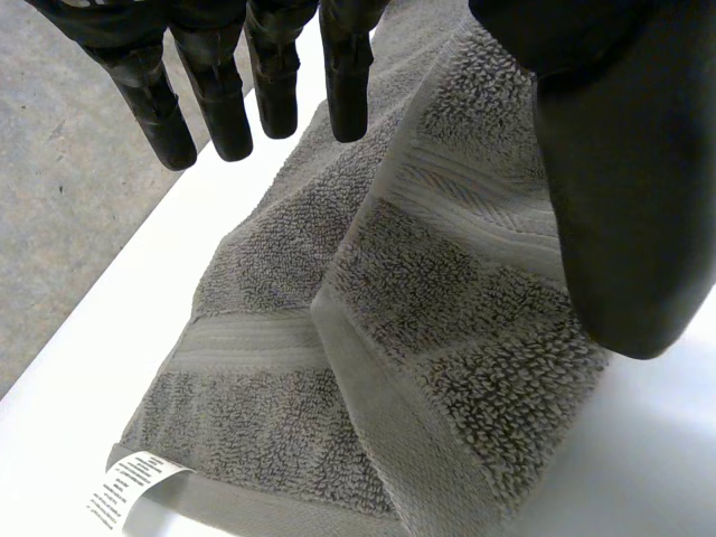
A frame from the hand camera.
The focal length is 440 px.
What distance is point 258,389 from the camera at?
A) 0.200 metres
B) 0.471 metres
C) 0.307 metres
A
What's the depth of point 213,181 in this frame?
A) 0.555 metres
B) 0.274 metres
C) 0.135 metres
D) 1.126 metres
A
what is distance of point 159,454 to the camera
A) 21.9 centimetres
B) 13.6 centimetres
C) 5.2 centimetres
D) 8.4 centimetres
A
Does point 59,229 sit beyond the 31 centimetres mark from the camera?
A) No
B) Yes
B
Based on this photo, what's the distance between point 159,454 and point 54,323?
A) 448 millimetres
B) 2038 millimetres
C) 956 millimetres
A
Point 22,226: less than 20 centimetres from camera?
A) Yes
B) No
B
